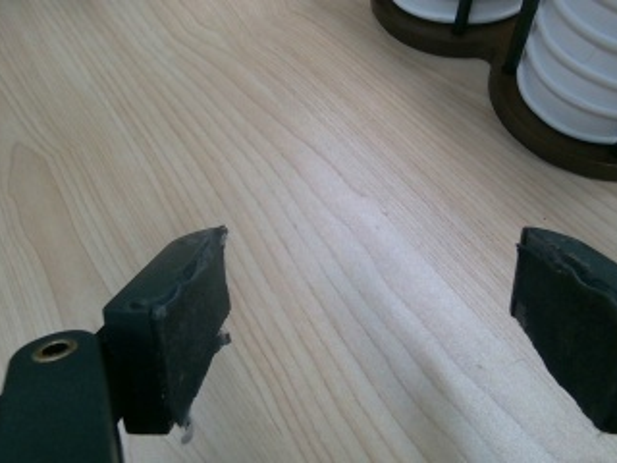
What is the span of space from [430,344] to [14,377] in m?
0.134

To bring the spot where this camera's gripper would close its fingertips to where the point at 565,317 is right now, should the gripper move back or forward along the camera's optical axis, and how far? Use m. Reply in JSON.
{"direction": "back", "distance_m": 0.035}

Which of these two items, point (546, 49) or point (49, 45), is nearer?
point (546, 49)

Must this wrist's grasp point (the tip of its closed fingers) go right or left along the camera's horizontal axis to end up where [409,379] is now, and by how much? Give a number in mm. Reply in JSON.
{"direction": "right", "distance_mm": 22}

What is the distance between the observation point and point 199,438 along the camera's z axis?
15.6cm

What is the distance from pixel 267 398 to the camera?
15.9cm

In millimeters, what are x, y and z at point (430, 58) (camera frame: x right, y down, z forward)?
(68, -96, 228)

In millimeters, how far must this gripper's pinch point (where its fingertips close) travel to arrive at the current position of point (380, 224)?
77

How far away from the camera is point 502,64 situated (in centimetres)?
20.3

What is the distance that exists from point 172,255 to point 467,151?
0.158 metres

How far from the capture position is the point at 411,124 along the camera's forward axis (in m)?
0.209

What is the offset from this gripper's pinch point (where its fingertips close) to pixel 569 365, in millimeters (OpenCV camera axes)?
(33, 19, -36)

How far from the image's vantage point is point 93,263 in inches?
7.79

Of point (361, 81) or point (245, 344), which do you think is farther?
point (361, 81)

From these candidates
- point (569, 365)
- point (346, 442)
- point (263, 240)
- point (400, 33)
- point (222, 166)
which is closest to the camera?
point (569, 365)

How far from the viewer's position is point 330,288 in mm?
175

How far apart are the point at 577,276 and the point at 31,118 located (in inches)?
11.06

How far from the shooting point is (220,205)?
0.203 m

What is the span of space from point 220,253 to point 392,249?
0.101m

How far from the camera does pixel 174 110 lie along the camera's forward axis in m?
0.236

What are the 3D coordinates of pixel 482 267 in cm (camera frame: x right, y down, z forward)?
(7.3, 1.5, 17.0)

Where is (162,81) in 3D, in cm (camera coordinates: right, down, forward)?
(-8.4, -8.7, 24.8)

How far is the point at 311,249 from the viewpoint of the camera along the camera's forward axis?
185 millimetres

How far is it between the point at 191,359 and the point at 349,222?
120mm

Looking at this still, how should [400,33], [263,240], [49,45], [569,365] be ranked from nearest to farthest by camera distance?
[569,365]
[263,240]
[400,33]
[49,45]

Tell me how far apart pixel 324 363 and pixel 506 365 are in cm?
6.8

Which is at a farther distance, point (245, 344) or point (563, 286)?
point (245, 344)
